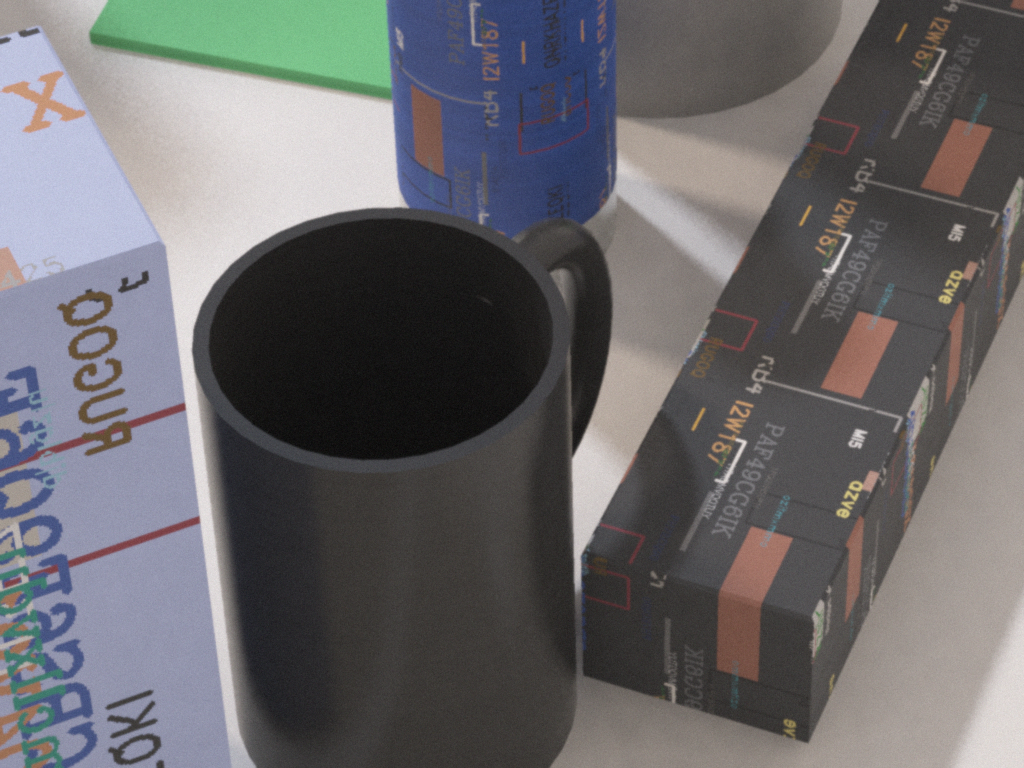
Tell me the distance from the viewpoint to the point at (265, 574). (Unit: centimeters) Use a full sentence.
Answer:
The point at (265, 574) sits 66.3 cm from the camera.
i need the depth for the mug @ (410, 551)
(Unit: centimeters) Use a full sentence.
Answer:
The mug @ (410, 551) is at a depth of 64.7 cm.
Tell me: the point at (92, 155) or the point at (735, 386), which is nearer the camera? Use a full sentence.
Answer:
Of the point at (92, 155) and the point at (735, 386), the one in front from the camera's view is the point at (92, 155).
Which is closer: the point at (482, 170), the point at (440, 691)? Use a full sentence.
Answer:
For the point at (482, 170) versus the point at (440, 691), closer to the camera is the point at (440, 691).
Using depth, how far is the mug @ (410, 551) from the point at (482, 170) (centimeters)? Use a full sentence.
Answer:
As the crow flies, the mug @ (410, 551) to the point at (482, 170) is 15.4 cm.
